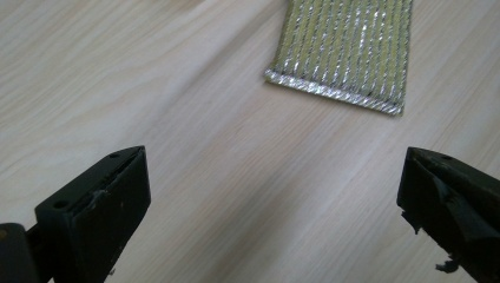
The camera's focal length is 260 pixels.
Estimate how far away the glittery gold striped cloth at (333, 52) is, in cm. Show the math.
Physical size ≈ 9.3 cm
Edge pixels: (278, 48), (407, 58)
Size in the image = √((407 − 278)² + (58 − 48)²) = 129 px
Depth = focal length × physical size ÷ size in the image = 260 × 9.3 ÷ 129 = 18.7 cm
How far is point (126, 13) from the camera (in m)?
0.18
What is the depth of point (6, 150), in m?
0.15
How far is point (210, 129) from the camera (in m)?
0.16
